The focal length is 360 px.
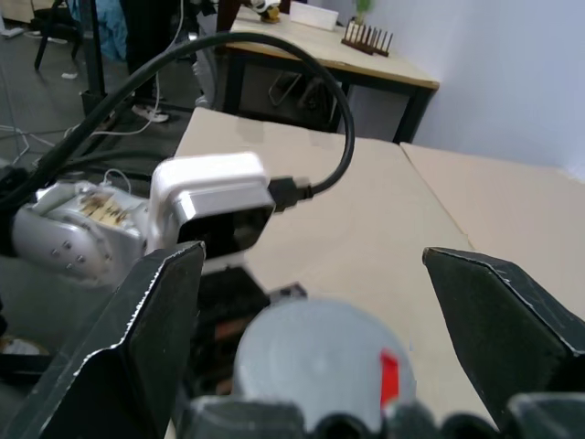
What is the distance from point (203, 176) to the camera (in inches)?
5.29

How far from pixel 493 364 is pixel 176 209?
0.106m

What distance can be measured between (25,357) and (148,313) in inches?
38.21

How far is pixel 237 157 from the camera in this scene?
0.146 meters

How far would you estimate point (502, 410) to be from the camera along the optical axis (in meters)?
0.070

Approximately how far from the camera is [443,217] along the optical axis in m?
0.510

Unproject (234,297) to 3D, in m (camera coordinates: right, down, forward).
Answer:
(-0.025, 0.037, 0.170)

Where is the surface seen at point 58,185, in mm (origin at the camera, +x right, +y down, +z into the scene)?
(-158, -24, 244)

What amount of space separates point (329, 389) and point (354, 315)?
2.6 cm

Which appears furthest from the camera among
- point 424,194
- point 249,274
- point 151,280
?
point 424,194

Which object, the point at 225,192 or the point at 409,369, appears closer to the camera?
the point at 409,369

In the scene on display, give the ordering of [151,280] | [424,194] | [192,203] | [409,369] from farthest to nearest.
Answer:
[424,194]
[192,203]
[409,369]
[151,280]

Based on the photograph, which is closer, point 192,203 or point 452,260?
point 452,260

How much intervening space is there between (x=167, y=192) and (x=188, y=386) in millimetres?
79

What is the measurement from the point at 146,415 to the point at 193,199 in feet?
0.263

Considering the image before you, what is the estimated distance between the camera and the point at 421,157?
681 mm

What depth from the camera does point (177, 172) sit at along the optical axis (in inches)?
5.24

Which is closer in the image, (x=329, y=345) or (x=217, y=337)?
(x=329, y=345)

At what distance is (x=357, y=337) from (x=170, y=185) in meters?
0.083

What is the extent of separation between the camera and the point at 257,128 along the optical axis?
2.052ft

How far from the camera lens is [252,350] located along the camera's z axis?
96 mm

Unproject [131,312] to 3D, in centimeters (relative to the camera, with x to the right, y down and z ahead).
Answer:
(-2.7, 1.6, 6.2)

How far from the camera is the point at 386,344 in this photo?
0.103m
